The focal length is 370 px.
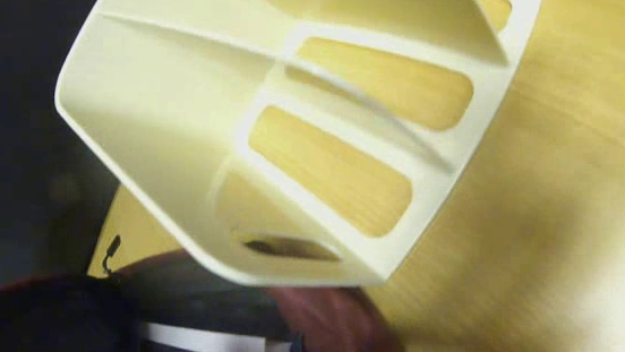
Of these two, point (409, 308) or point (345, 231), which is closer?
point (409, 308)

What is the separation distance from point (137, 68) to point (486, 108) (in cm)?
25.9

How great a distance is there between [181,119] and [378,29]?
187mm

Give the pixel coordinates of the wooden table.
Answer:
[615, 176]

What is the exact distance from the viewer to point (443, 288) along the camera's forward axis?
0.197 m

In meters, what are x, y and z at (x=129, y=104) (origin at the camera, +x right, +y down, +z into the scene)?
(-0.144, -0.070, 0.264)

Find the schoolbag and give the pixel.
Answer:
[337, 333]

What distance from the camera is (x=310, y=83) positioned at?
1.011ft

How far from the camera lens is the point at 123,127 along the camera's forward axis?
0.243 m

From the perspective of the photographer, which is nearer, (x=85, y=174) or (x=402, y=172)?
(x=402, y=172)

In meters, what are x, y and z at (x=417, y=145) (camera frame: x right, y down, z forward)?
(0.070, -0.024, 0.234)

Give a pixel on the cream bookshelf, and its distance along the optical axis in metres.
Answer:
(298, 50), 0.325 metres

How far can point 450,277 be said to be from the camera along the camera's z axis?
19.7 cm

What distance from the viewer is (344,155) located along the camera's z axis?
0.268m

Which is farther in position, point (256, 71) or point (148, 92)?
point (256, 71)

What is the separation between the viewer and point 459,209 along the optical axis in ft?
0.675

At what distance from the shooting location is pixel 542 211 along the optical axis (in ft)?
0.572

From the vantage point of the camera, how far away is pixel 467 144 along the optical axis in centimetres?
21.3

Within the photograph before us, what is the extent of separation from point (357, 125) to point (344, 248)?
0.335 ft

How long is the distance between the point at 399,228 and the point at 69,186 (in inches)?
18.42
